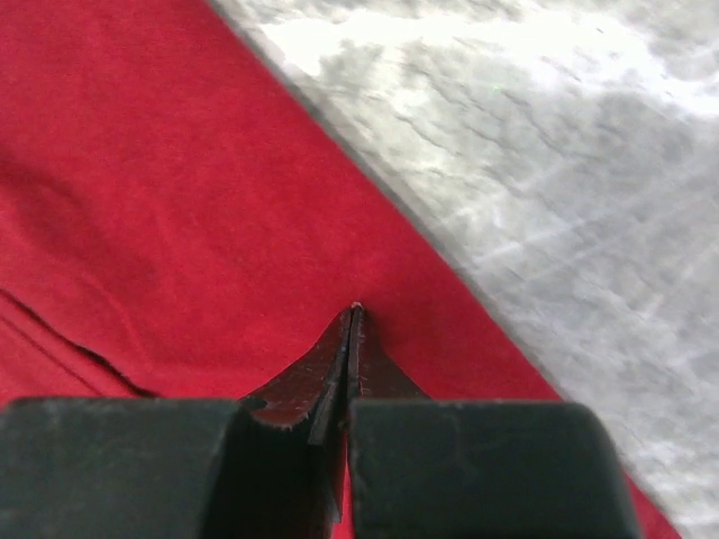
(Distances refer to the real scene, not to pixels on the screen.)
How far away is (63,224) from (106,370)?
0.06 meters

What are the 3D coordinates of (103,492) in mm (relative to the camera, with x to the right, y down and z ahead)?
(-18, 15, 30)

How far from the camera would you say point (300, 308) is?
5.75 inches

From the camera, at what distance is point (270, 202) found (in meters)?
0.13

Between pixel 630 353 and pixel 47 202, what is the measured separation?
0.19 meters

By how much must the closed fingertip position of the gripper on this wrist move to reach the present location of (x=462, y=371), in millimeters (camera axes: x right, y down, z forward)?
(38, 18, 5)

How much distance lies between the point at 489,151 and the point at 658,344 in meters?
0.09

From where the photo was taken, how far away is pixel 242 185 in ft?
0.41

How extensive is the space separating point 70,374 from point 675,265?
21.2cm

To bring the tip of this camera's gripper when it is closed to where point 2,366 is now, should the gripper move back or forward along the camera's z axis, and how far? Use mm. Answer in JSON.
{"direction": "forward", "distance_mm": 20}

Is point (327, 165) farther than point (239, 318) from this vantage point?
No

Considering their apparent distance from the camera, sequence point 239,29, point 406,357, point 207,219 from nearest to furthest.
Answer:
point 239,29
point 207,219
point 406,357

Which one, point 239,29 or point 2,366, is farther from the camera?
point 2,366

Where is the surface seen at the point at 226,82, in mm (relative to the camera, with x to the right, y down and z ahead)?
(-37, -47, 113)

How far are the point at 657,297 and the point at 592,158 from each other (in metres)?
0.05

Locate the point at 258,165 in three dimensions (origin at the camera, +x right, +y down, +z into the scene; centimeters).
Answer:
(-3.1, -2.8, 12.3)

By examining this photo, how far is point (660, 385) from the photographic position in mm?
152

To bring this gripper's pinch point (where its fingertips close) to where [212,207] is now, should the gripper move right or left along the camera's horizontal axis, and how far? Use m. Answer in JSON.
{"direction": "left", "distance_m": 0.041}

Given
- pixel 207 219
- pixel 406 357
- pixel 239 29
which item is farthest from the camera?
pixel 406 357

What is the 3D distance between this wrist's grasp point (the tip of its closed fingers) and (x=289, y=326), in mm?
22

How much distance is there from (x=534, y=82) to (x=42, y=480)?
0.388ft

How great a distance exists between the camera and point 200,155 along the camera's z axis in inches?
4.80

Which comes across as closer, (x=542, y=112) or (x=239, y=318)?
(x=542, y=112)

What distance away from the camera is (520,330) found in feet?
0.48

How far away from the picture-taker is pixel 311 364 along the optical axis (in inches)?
3.81

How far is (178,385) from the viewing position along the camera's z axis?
0.543 ft

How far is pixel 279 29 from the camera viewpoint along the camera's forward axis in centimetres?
10.9
